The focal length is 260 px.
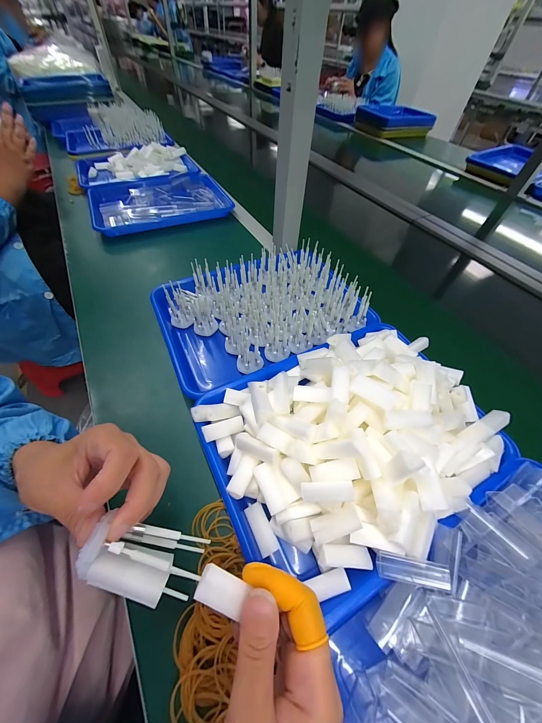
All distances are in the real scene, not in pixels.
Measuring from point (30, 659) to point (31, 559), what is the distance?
2.53 inches

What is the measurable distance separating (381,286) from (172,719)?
62.33 inches

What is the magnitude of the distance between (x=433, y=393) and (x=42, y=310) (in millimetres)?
1041

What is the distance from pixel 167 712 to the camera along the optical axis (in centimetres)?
19.7

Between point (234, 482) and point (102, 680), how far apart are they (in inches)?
9.17

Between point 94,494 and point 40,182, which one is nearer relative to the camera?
point 94,494

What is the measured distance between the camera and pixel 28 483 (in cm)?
18.3

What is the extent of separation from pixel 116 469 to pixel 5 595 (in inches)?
5.44

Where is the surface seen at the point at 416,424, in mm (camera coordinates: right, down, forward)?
(145, 63, 255)

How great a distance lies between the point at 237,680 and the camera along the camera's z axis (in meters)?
0.132

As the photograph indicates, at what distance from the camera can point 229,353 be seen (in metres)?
0.395

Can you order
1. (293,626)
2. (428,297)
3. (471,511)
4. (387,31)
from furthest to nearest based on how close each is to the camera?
(387,31), (428,297), (471,511), (293,626)

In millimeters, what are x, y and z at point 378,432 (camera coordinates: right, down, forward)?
(111, 73, 264)

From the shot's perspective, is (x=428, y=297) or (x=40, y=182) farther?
(x=40, y=182)

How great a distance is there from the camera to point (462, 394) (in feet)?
0.998

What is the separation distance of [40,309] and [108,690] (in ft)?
2.982

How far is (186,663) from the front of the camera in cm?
20.9

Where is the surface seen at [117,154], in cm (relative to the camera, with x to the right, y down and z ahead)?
(-50.9, -68.7, 85.1)

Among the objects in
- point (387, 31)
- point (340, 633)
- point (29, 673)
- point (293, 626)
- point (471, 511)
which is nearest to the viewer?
point (293, 626)

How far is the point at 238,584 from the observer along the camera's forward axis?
15.9 centimetres

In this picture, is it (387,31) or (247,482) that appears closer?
(247,482)

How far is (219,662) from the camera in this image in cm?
20.5

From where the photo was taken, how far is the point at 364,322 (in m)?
0.427
